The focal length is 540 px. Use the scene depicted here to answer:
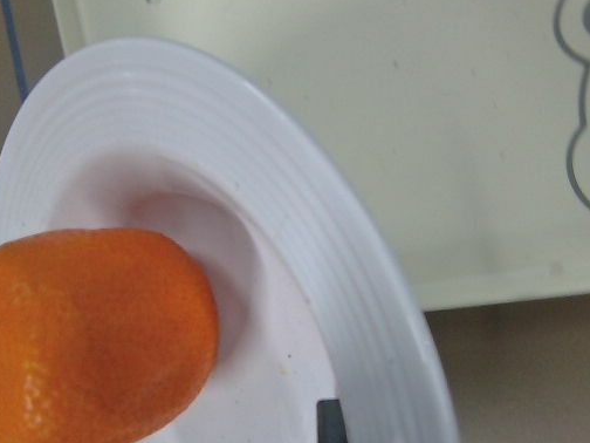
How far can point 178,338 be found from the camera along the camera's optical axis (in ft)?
0.52

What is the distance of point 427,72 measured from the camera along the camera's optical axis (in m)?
0.22

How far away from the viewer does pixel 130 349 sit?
144mm

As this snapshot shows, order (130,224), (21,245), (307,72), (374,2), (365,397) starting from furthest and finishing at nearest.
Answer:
(307,72) → (374,2) → (130,224) → (21,245) → (365,397)

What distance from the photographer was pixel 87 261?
150mm

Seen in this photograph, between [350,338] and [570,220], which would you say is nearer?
[350,338]

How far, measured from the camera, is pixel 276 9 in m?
0.26

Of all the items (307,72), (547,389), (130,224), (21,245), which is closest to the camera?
(21,245)

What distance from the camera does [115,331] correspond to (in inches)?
5.60

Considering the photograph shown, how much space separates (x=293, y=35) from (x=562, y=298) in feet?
0.53

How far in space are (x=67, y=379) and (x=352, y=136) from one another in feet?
0.51

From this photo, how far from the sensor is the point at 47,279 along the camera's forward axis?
0.463 ft

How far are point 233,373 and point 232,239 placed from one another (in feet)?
0.15

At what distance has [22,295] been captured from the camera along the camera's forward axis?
0.14 meters

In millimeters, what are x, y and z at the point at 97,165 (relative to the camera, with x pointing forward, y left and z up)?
(165, 59, 16)

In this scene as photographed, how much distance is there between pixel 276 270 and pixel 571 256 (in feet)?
0.38

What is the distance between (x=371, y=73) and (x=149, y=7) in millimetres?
137

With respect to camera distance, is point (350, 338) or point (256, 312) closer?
point (350, 338)

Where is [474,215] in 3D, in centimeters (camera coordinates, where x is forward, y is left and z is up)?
(21.8, -7.3, 0.3)

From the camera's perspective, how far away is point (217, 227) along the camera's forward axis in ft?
0.55

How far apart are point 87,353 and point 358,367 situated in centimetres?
6.8

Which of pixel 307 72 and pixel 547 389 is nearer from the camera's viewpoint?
pixel 547 389

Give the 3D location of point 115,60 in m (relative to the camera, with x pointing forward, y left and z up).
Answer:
(0.146, 0.047, 0.042)
